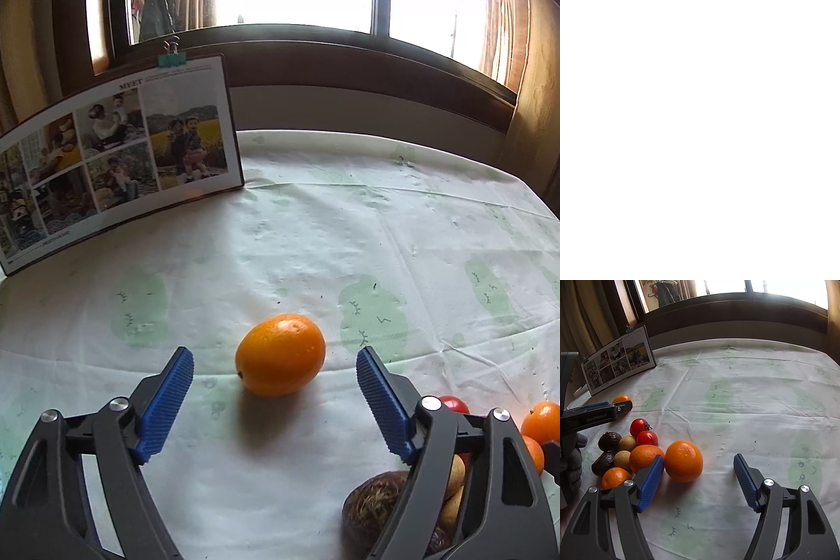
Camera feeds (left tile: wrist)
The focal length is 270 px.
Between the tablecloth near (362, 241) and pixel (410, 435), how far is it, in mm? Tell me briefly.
The estimated distance from the tablecloth near (362, 241) to pixel (410, 435) is 165 mm.
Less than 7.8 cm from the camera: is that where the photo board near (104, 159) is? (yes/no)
No.
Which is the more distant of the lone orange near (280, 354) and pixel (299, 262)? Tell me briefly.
Comparing the lone orange near (280, 354) with pixel (299, 262), the object at greater depth is pixel (299, 262).
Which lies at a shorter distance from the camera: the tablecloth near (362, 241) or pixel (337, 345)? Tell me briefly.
For the tablecloth near (362, 241) versus pixel (337, 345), closer to the camera is pixel (337, 345).
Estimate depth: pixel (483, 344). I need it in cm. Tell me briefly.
Looking through the camera, pixel (483, 344) is about 14.4 cm away.
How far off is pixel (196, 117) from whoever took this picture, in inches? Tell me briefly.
Pixel (196, 117) has a depth from the camera of 8.1 in.
